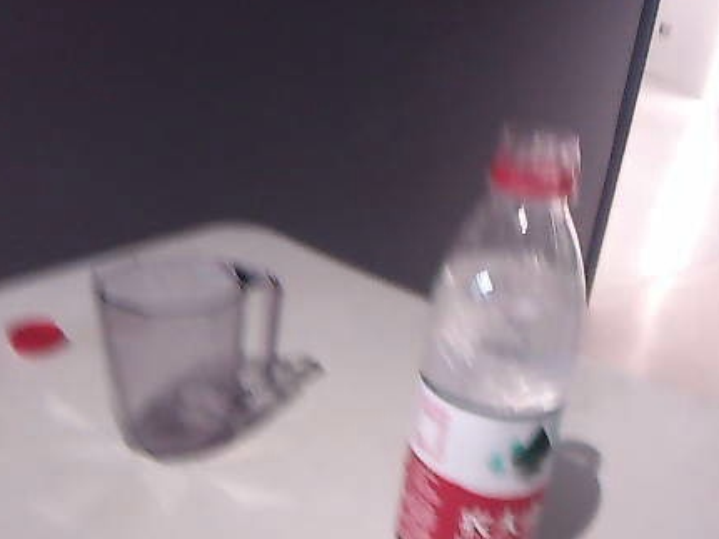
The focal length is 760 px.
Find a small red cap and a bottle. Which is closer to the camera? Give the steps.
Small red cap: pixel (34, 337), depth ≈ 54.4 cm
Bottle: pixel (507, 289), depth ≈ 28.6 cm
Comparison: 28.6 < 54.4
Closer: bottle
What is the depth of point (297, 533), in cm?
40.9
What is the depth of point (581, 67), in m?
2.41
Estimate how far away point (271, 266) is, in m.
0.74
